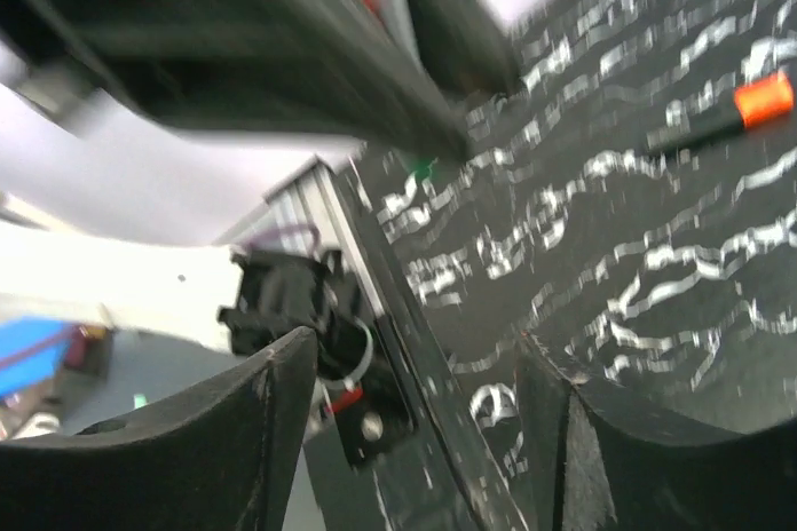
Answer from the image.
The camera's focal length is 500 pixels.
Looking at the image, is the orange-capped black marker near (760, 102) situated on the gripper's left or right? right
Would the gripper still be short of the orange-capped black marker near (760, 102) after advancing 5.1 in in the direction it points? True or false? true
